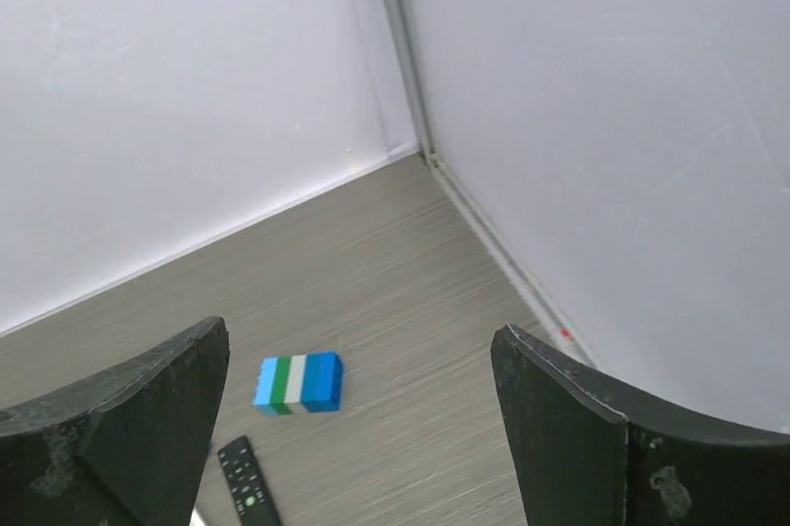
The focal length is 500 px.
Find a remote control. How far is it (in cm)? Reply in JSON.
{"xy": [262, 525], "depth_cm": 51.7}
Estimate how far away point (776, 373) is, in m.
0.30
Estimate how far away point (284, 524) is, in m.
0.53
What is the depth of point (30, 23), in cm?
61.8
